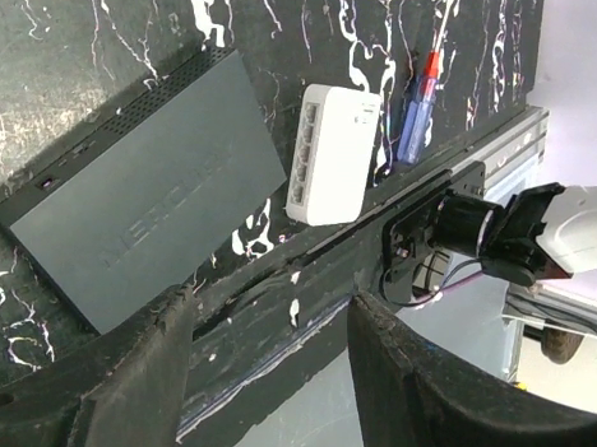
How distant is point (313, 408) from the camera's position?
531mm

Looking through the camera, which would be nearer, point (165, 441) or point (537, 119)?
point (165, 441)

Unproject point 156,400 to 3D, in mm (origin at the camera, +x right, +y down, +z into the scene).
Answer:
(-27, 33, 102)

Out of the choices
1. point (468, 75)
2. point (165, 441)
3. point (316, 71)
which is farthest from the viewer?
point (468, 75)

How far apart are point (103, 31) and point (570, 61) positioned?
63.5 centimetres

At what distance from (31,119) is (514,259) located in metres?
0.426

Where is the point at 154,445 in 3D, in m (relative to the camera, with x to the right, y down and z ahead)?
(-0.027, 0.042, 0.103)

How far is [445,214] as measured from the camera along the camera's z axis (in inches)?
23.28

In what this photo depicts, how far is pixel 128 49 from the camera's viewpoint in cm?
29.3

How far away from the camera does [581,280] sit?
83.4cm

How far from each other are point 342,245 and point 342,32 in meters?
0.181

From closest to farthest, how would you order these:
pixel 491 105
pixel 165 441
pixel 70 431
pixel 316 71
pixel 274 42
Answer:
pixel 70 431, pixel 165 441, pixel 274 42, pixel 316 71, pixel 491 105

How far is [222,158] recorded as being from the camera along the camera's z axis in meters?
0.330

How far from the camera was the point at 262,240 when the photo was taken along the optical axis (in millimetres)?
415

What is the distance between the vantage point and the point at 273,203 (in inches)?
16.22

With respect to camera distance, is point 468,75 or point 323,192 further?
point 468,75

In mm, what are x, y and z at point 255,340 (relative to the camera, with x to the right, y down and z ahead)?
(-35, 94, 442)

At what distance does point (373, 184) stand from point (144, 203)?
261mm

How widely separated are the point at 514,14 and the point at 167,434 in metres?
0.653

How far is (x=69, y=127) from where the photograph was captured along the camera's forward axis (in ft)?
0.918

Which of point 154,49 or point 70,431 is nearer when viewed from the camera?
point 70,431

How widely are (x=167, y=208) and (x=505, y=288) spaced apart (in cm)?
68.8

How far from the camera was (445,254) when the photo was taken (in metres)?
0.627
